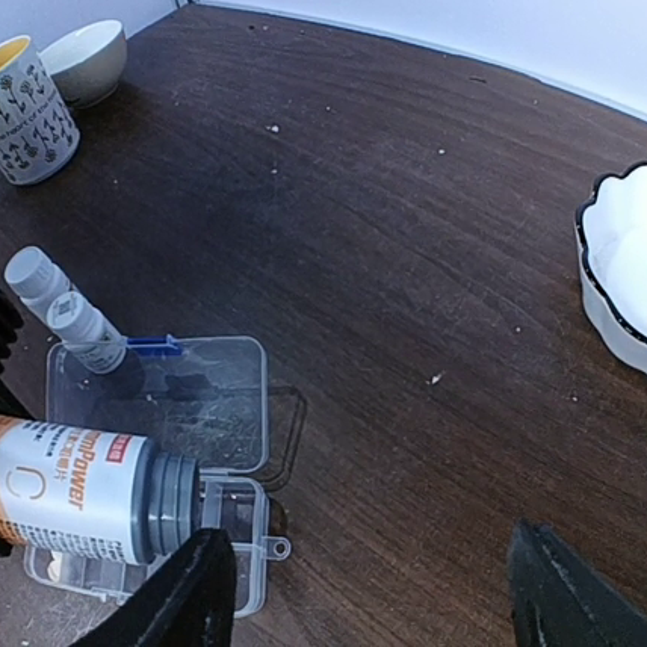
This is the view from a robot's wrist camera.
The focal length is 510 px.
<question>If a curtain were drawn across the photo starting from the right edge, would the mug be hidden before the centre is?
A: no B: yes</question>
<answer>A</answer>
<question>If the image were mirrored left to right before planning, on which side, right or left, would the mug appear?
A: left B: right</question>
<answer>B</answer>
